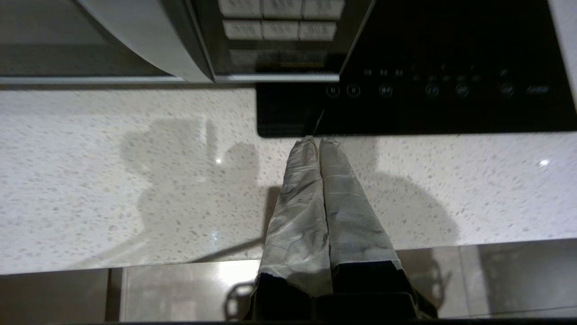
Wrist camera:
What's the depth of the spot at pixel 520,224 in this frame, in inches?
10.6 in
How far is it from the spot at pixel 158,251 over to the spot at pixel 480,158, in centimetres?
29.7 cm
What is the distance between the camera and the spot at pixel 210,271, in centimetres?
23.7 cm
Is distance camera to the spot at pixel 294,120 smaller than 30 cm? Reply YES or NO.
YES
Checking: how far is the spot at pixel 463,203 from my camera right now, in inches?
10.6 in
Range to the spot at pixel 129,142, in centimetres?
25.3 cm
